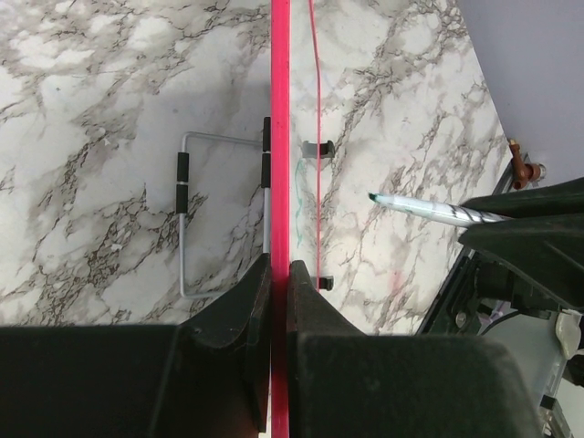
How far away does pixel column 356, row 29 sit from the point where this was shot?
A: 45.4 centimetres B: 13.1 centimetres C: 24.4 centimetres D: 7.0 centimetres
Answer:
A
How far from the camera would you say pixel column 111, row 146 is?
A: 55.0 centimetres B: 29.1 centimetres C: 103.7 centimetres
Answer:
B
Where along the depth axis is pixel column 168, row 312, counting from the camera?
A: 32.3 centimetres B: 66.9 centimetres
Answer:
A
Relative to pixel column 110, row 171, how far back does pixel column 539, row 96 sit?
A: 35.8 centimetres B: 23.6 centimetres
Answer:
A
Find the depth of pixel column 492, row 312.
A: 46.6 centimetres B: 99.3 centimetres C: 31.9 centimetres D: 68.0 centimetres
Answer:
D
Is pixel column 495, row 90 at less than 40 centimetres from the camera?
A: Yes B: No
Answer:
B
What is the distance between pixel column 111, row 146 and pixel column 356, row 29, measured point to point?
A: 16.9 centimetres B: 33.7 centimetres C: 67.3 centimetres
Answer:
B
